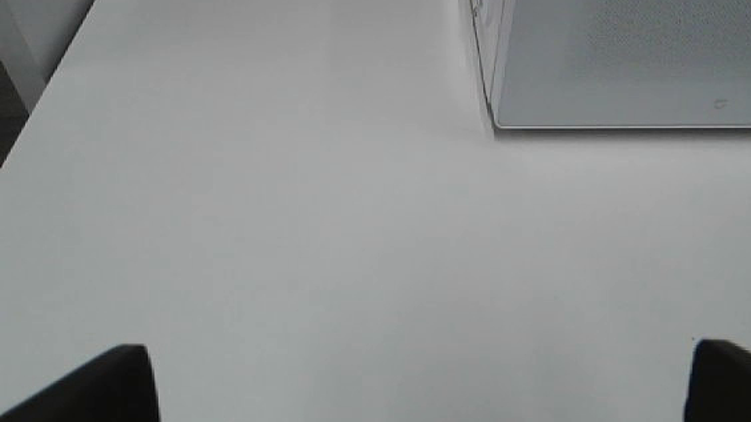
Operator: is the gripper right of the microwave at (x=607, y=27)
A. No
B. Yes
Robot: A. No
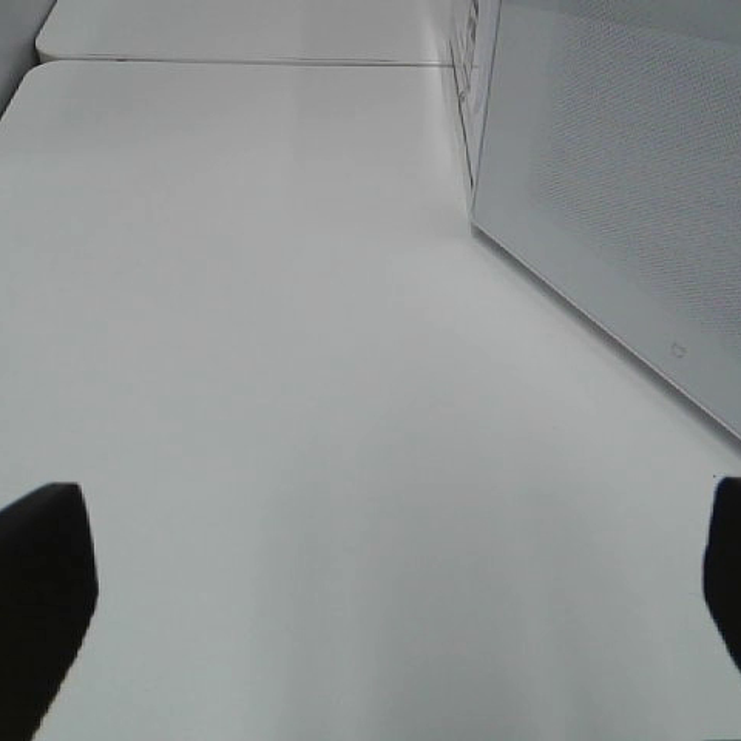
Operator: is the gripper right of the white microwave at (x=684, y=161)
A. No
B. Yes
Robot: A. No
